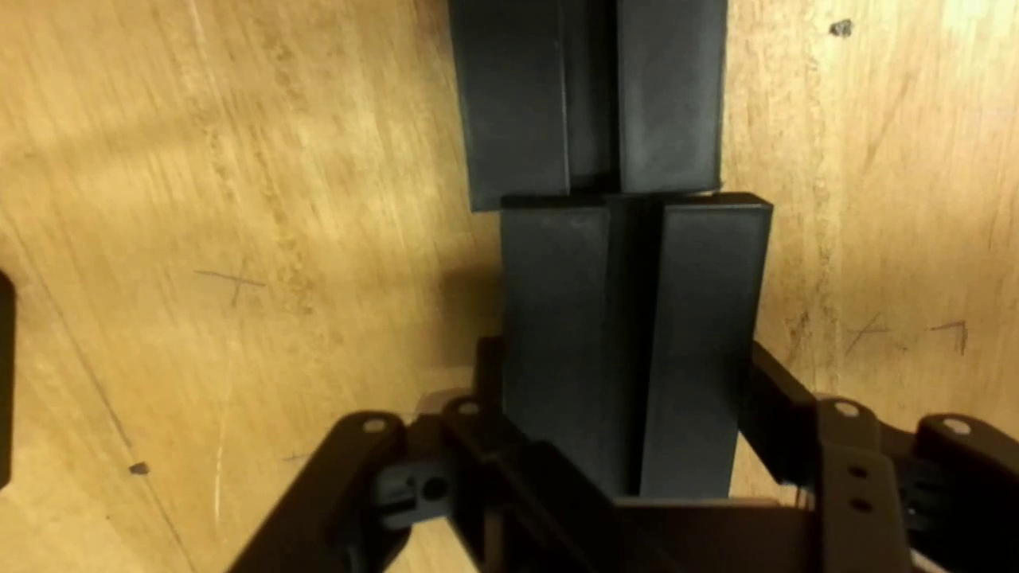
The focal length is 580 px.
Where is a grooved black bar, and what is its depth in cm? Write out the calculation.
Location: (670, 29)
Opposite edges: (619, 95), (721, 95)
Span in the image = 721 - 619 = 102 px
Real span ≈ 2.3 cm
Distance from the camera = focal length × real span / span in the image = 580 × 2.3 / 102 = 13.1 cm
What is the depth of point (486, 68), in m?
0.127
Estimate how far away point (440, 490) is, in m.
0.117
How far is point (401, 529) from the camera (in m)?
0.117
